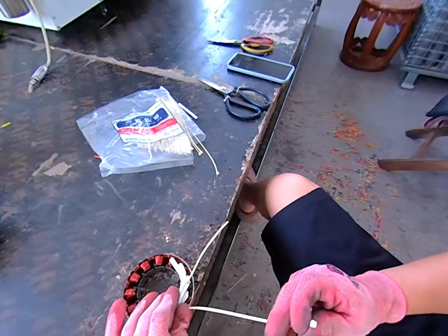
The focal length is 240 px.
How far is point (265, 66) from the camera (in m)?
0.656
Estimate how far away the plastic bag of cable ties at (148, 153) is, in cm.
48.3
